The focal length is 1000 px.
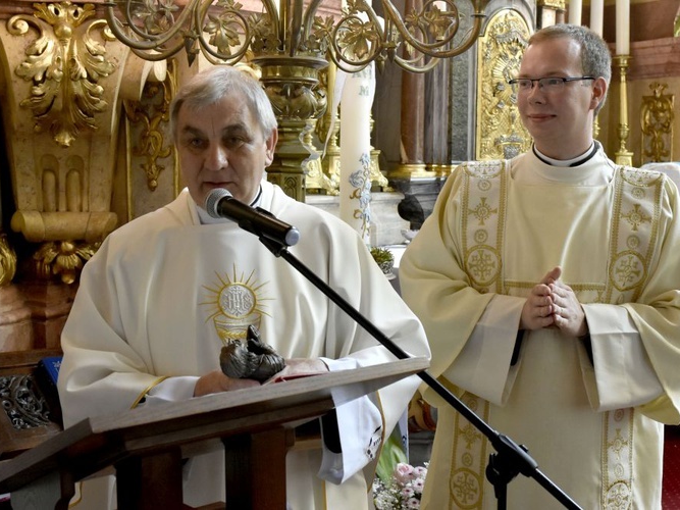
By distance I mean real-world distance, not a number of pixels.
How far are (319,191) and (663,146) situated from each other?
11.1 ft

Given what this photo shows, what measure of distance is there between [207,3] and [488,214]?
3.33 feet

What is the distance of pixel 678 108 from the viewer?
721 centimetres

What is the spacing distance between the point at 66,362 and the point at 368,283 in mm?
719

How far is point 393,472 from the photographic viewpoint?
3.74m

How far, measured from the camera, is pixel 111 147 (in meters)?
3.61

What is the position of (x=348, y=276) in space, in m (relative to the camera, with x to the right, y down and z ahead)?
(0.02, 0.05, 2.37)

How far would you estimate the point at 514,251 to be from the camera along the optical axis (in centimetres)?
284

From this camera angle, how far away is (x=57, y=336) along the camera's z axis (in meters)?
3.59

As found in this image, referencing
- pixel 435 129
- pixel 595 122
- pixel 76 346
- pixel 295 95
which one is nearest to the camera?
pixel 76 346

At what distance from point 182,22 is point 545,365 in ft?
4.33

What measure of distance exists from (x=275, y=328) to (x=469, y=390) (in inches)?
27.9

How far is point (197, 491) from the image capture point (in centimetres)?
222

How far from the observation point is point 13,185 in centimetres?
354

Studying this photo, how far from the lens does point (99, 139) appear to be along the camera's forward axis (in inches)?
140

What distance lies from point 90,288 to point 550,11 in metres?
5.19

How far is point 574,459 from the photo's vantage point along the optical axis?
274 cm

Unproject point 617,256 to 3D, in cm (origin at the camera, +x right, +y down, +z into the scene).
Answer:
(78, 0, 279)

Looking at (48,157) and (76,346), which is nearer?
(76,346)

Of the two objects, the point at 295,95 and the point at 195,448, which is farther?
the point at 295,95

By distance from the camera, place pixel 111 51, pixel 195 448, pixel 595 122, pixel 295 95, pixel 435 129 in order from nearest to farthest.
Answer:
pixel 195 448 → pixel 295 95 → pixel 111 51 → pixel 435 129 → pixel 595 122

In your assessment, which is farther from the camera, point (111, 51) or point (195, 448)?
point (111, 51)

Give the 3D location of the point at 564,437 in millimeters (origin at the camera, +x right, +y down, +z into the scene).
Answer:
(618, 502, 2738)
